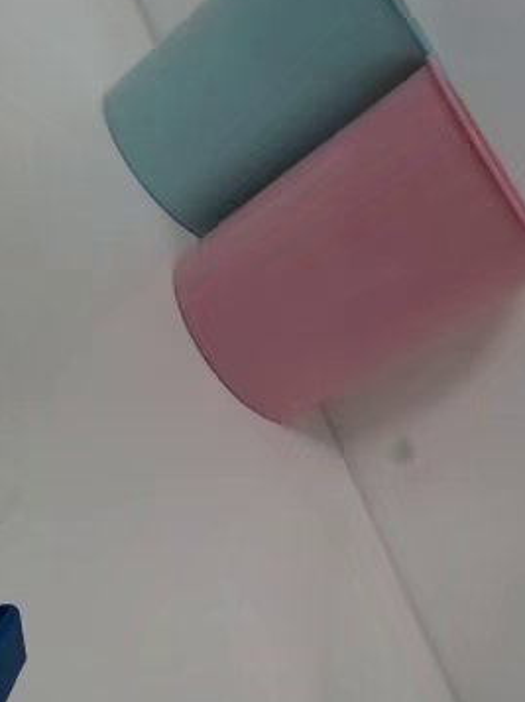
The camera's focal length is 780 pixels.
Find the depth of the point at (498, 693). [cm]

around 55.8 cm

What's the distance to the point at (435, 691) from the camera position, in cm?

around 55.3 cm

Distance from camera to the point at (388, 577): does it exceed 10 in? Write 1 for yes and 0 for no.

1

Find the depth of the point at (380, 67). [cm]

around 52.8 cm

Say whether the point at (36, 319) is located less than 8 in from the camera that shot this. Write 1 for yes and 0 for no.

0

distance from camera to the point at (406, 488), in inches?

around 24.2 in

